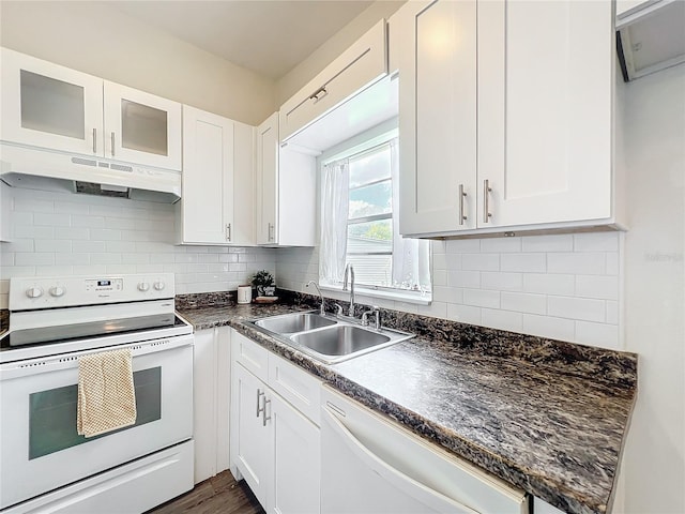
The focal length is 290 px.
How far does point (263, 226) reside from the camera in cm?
223

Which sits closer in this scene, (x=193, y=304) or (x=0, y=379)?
(x=0, y=379)

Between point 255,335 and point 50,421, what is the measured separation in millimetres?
918

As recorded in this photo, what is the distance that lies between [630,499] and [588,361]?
1.43 feet

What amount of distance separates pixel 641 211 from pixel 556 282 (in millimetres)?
321

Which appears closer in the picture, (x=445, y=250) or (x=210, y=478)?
(x=445, y=250)

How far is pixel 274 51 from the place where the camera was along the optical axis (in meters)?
2.35

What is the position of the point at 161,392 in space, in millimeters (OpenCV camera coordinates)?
(-955, 713, 1527)

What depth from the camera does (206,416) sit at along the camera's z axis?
5.62 ft

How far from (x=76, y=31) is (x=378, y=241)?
237 cm

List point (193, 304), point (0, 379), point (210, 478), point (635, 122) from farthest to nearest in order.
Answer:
point (193, 304)
point (210, 478)
point (0, 379)
point (635, 122)

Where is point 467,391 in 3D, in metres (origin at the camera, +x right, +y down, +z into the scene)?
(0.37, 0.40, 0.87)

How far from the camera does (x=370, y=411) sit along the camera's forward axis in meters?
0.87

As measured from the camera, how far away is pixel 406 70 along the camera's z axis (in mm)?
1188

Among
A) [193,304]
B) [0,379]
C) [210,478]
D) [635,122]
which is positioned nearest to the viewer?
[635,122]

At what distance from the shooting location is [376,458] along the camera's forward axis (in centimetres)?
79

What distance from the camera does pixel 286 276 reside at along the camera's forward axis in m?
2.65

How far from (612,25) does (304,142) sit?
1680 millimetres

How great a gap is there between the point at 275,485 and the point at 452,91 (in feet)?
5.95

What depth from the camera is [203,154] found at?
2064 mm

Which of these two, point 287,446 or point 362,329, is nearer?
point 287,446

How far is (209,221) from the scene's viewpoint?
6.87 ft

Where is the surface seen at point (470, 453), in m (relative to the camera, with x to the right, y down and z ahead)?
(0.28, 0.42, 0.62)
